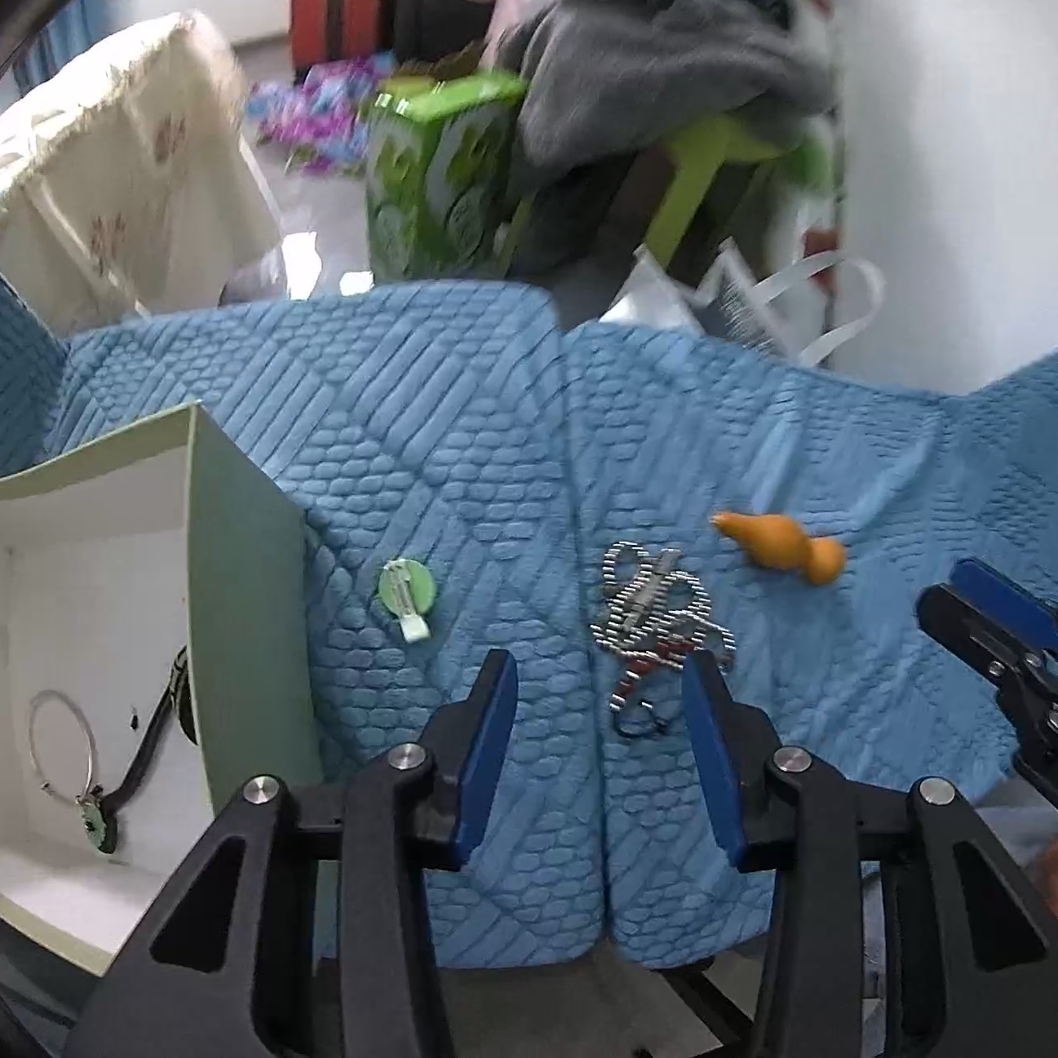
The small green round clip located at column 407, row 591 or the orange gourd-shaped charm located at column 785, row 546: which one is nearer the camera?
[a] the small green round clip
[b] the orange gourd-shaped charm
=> [a] the small green round clip
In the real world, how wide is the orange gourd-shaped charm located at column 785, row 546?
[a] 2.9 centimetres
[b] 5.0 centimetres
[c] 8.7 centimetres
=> [a] 2.9 centimetres
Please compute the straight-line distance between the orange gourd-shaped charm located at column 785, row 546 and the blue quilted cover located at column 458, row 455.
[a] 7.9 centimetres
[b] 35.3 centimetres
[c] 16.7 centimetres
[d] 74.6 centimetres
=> [c] 16.7 centimetres
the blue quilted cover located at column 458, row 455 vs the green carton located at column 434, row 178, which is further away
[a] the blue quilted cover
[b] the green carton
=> [b] the green carton
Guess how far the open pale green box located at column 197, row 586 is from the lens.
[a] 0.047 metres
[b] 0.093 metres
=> [b] 0.093 metres
